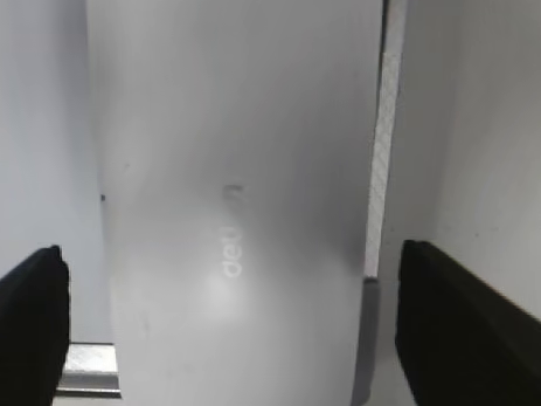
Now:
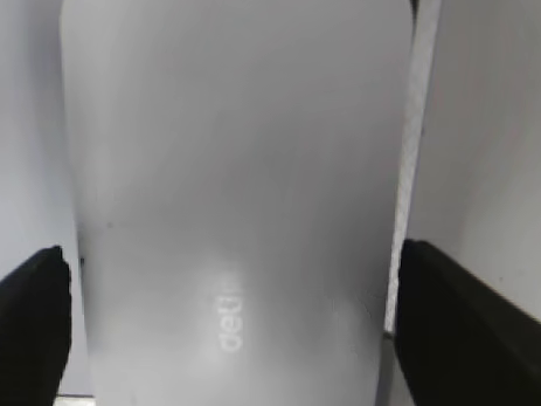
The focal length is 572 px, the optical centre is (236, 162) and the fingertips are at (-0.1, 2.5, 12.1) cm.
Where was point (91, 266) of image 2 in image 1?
[111, 201]
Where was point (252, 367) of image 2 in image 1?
[252, 298]
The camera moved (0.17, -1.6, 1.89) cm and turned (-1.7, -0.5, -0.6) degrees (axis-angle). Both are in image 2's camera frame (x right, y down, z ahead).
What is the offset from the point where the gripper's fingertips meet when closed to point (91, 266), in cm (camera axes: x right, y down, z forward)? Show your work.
Match in image 1: (111, 201)
Lens distortion: small
With the camera's turn undone = (111, 201) rotated by (1.7, 0.5, 0.6) degrees = (116, 183)
Parallax in y = 183 − 266 = -83 px
Pixels from centre = 183 − 162 = 21 px
Depth = (focal length × move down − pixels from centre × move ahead) / parallax = (572 × (-1.6) − 21 × 1.89) / (-83) = (-915.2 − 39.69) / (-83) = -954.89 / (-83) = 11.5 cm
Right of the camera = (x − centre x) × depth / focal length = (91 − 236) × 11.5 / 572 = -2.9 cm
Down from the camera = (y − centre y) × depth / focal length = (266 − 162) × 11.5 / 572 = 2.1 cm
Offset = (right, down, depth) − fingertips = (-2.9, 2.1, 11.5) − (-0.1, 2.5, 12.1) = (-2.8, -0.4, -0.6) cm
If I closed now, would that point be between the fingertips? maybe
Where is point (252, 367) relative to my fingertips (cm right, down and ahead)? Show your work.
Match in image 1: (252, 298)
Lens distortion: small
With the camera's turn undone = (252, 298) rotated by (1.7, 0.5, 0.6) degrees = (256, 280)
Parallax in y = 280 − 367 = -87 px
Pixels from centre = 280 − 162 = 118 px
Depth = (focal length × move down − pixels from centre × move ahead) / parallax = (572 × (-1.6) − 118 × 1.89) / (-87) = (-915.2 − 223.02) / (-87) = -1138.22 / (-87) = 13.1 cm
Right of the camera = (x − centre x) × depth / focal length = (252 − 236) × 13.1 / 572 = 0.4 cm
Down from the camera = (y − centre y) × depth / focal length = (367 − 162) × 13.1 / 572 = 4.7 cm
Offset = (right, down, depth) − fingertips = (0.4, 4.7, 13.1) − (-0.1, 2.5, 12.1) = (0.5, 2.2, 1.0) cm
If I closed now, would that point be between the fingertips? no
